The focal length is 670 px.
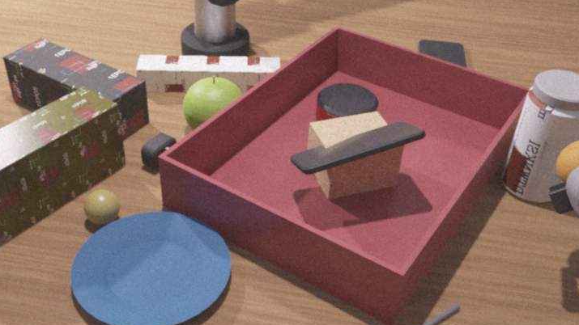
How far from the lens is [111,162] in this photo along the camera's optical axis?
32.23 inches

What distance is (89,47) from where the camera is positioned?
107.4 cm

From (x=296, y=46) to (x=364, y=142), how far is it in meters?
0.391

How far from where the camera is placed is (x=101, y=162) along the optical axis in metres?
0.804

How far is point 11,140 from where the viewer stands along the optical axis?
72.1 cm

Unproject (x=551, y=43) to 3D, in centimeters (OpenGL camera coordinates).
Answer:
(44.7, 20.4, -115.8)

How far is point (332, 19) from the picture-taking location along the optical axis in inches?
46.87

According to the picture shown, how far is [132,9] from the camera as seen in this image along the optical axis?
1188 millimetres

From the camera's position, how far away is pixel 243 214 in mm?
708

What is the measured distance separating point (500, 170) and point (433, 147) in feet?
0.296

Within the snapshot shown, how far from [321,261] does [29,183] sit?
0.328m

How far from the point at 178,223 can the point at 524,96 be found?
0.486 m

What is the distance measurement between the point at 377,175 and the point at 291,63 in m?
0.212

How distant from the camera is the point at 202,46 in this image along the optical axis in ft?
3.353

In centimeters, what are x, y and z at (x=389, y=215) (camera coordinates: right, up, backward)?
(11.8, -6.2, -79.0)

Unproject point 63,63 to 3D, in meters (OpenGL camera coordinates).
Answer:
(-0.306, 0.134, -0.897)

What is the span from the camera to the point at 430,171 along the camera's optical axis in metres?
0.859

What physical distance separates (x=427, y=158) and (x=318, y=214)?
0.187 meters
